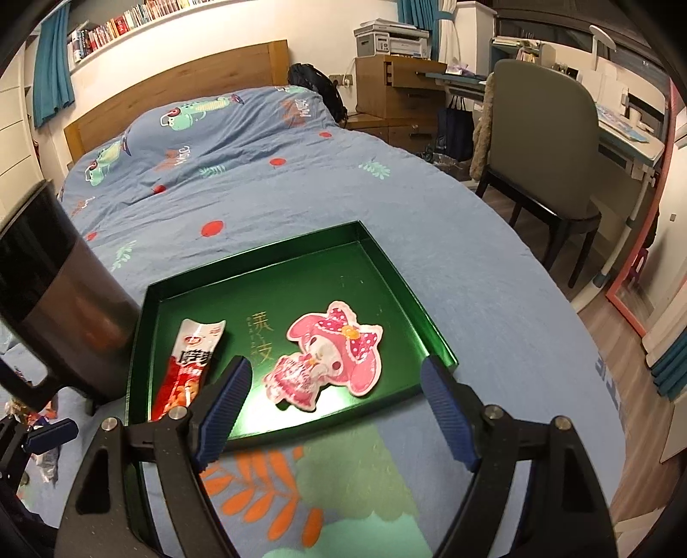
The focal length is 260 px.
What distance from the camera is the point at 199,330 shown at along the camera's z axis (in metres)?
0.27

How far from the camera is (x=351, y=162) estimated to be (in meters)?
0.56

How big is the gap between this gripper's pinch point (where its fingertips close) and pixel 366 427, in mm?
94

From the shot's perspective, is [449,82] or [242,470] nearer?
[242,470]

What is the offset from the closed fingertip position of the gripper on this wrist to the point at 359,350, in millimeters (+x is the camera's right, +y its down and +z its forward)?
(21, 21, 109)

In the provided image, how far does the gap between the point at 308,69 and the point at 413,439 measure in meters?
1.50

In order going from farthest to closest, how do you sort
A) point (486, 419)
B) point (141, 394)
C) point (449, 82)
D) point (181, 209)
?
point (449, 82)
point (181, 209)
point (141, 394)
point (486, 419)

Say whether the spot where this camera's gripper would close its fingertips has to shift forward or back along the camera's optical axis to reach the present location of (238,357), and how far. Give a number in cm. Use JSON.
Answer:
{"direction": "back", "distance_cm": 2.0}

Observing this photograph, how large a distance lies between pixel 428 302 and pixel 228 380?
22.5 centimetres

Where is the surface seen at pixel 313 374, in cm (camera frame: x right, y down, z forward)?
(-1.8, 7.2, 21.1)

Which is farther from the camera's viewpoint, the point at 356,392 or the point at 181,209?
the point at 181,209

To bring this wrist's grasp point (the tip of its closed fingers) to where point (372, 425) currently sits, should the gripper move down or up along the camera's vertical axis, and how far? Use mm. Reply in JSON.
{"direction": "down", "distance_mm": 71}

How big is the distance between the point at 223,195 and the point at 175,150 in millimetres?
619

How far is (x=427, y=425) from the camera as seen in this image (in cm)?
18.1

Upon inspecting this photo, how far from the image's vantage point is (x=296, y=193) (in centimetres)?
46.1

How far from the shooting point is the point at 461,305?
0.855ft

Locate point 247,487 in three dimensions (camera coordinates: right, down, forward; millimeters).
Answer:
(-68, 154, 152)

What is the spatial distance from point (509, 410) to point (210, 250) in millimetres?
416

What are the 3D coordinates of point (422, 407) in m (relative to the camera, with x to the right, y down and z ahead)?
(0.071, 0.098, 0.193)

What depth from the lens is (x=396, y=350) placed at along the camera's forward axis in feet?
0.77

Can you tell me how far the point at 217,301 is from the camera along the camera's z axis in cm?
29.6

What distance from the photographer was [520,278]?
28.3 cm

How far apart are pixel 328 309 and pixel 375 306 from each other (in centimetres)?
5.0

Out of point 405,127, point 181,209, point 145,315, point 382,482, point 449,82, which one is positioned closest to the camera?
point 382,482

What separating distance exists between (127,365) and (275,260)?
8.93 inches

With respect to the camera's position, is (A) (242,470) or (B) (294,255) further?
(B) (294,255)

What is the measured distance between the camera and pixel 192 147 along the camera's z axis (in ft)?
2.69
